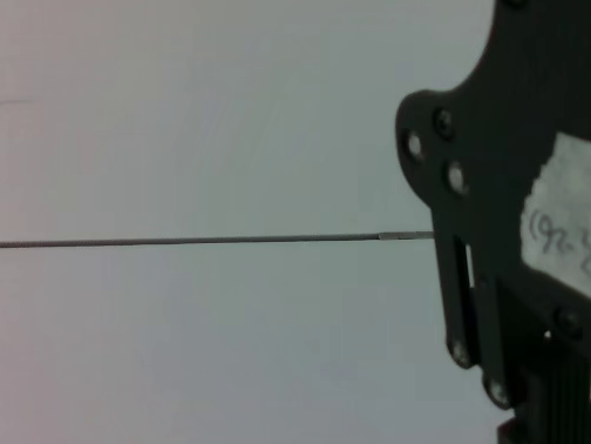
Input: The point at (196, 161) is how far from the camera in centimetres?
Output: 42.2
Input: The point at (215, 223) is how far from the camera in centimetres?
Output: 42.0
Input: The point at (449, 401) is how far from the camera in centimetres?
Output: 41.2
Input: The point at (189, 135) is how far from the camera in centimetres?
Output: 42.3
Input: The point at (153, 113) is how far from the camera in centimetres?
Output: 42.3
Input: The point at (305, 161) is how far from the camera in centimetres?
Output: 42.2
